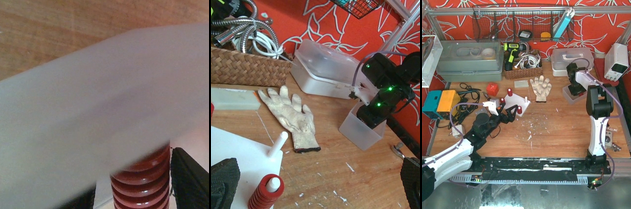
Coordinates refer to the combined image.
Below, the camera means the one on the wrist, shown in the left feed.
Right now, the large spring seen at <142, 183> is 1.4 cm from the gripper tips.
